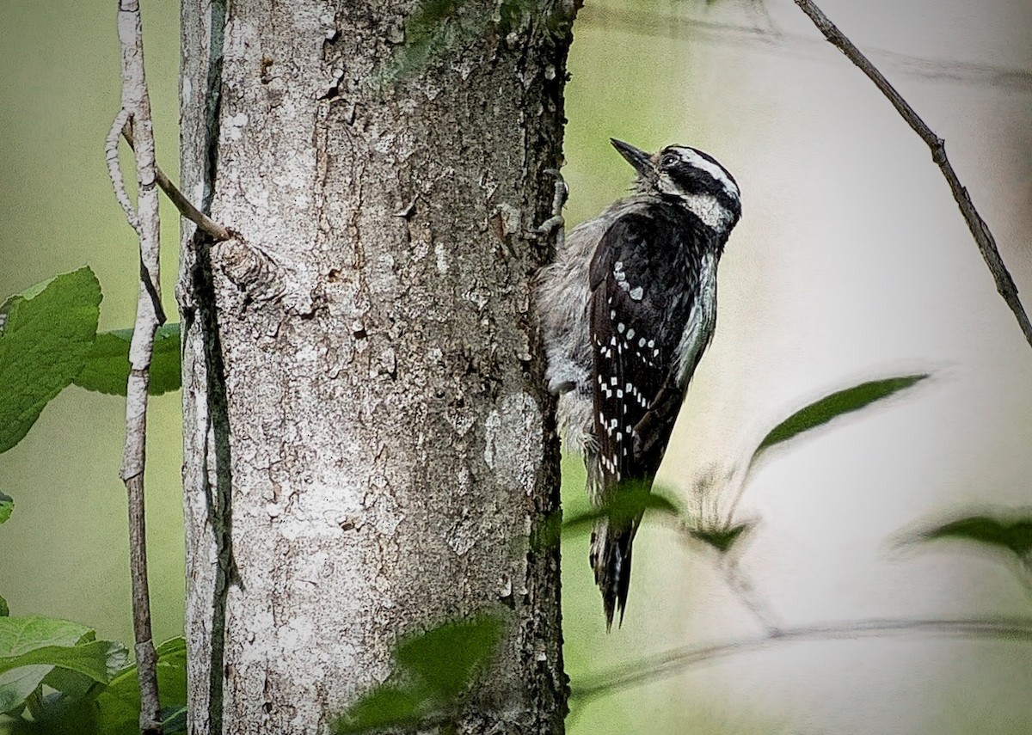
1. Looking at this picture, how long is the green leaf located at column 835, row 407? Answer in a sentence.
Along its longest axis, the green leaf located at column 835, row 407 measures 60 mm.
